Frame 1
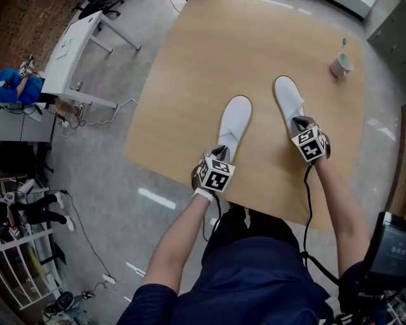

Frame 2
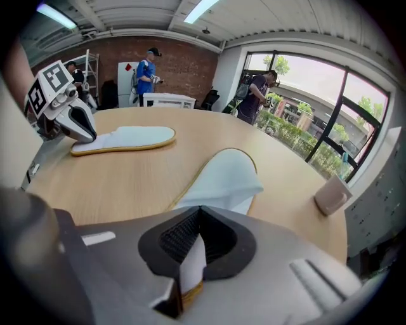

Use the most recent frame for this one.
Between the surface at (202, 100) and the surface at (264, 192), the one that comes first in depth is the surface at (264, 192).
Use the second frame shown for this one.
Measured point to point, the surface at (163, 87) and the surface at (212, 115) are 302.7 cm apart.
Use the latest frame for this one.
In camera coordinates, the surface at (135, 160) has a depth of 15.8 cm.
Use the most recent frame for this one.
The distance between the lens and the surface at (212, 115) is 59.0 cm.
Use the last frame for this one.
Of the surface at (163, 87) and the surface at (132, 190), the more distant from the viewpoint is the surface at (163, 87).
